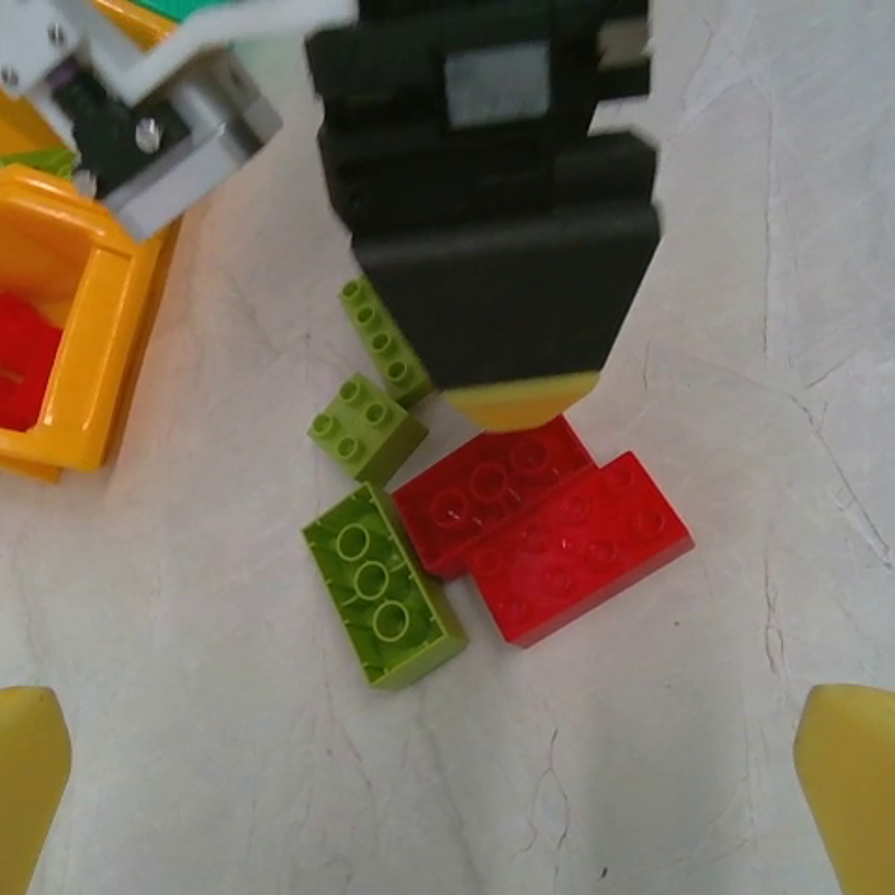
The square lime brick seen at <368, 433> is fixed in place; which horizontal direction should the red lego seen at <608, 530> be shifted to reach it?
left

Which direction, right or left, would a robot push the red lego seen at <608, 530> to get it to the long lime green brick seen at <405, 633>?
left

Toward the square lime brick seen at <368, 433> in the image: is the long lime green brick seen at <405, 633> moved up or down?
up

